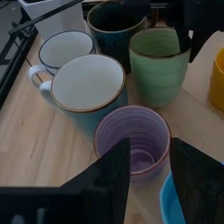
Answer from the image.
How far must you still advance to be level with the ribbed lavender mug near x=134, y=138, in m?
0.166 m.
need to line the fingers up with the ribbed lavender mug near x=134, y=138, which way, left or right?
Left.
